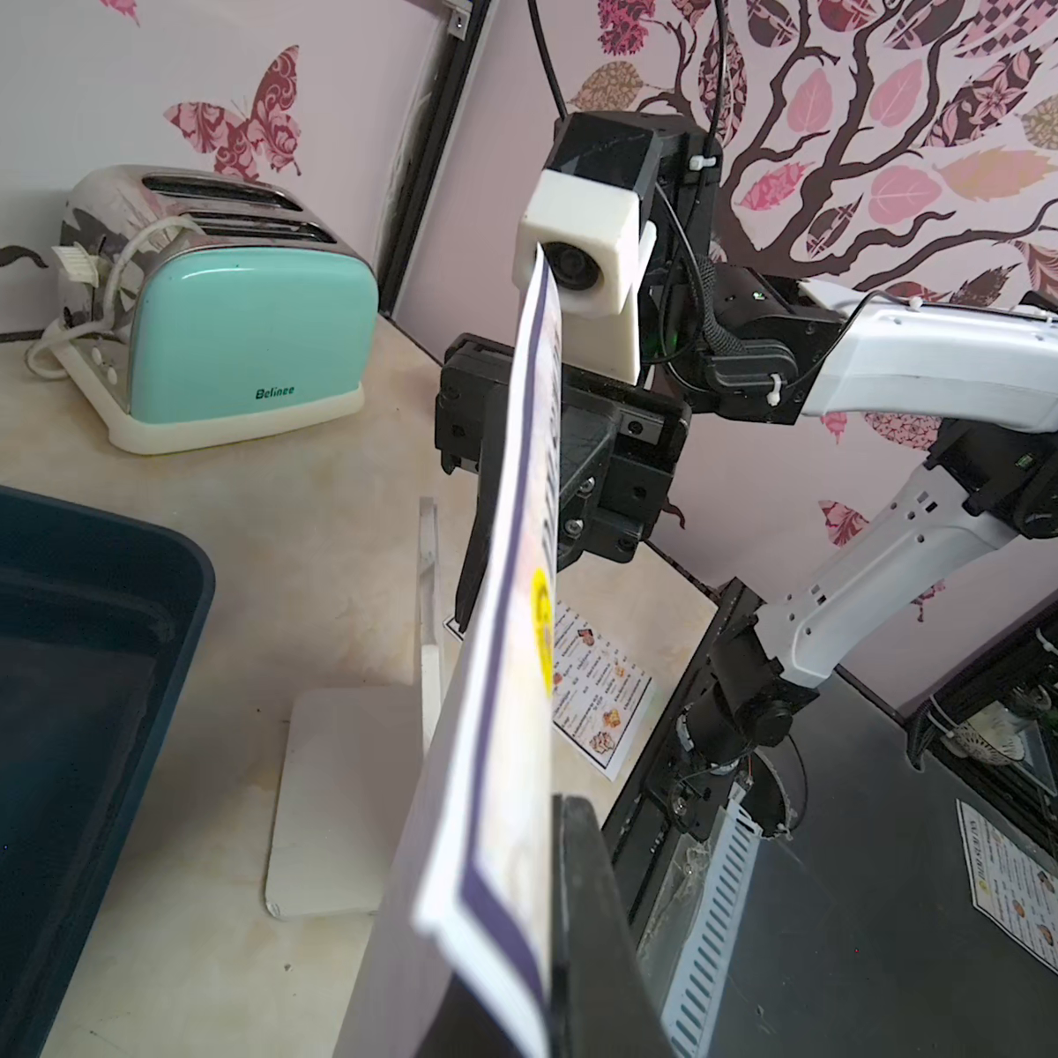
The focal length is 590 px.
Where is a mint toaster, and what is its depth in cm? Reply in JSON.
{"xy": [226, 354], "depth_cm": 54.4}
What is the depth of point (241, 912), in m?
0.355
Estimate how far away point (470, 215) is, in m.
0.914
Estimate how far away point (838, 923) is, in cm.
53.6
